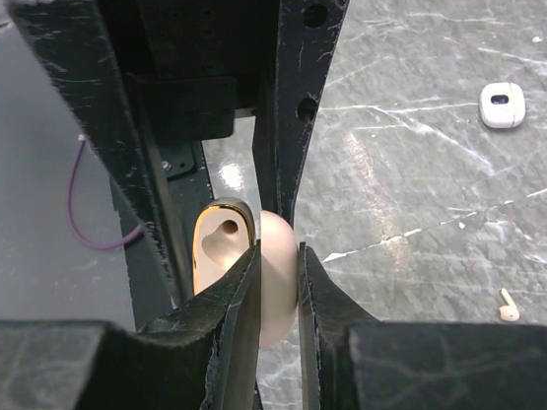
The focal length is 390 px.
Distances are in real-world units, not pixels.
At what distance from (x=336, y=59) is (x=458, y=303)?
329mm

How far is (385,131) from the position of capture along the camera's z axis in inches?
17.87

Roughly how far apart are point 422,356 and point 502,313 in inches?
15.82

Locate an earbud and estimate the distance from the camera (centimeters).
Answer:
(509, 308), 35.9 centimeters

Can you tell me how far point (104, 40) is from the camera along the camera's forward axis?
107 mm

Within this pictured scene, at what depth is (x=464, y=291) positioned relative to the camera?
0.381m

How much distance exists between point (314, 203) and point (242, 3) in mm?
332

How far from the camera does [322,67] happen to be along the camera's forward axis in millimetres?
129

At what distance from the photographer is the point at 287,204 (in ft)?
0.509

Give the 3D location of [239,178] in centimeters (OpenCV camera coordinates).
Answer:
(-4.0, -3.2, 47.4)

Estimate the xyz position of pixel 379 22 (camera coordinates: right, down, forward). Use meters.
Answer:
(0.141, -0.242, 0.505)

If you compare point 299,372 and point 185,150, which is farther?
point 185,150

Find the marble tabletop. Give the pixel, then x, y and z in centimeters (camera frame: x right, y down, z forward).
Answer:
(444, 190), at (18.9, -1.6, 41.7)

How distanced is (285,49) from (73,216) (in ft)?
1.519

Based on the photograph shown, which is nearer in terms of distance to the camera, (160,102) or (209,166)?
(160,102)

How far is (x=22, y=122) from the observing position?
0.568 m

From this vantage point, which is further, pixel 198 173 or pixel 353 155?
pixel 198 173

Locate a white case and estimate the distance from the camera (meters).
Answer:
[502, 104], 0.411 meters

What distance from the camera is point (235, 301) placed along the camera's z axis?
0.300ft

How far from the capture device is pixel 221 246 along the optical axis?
14.9cm
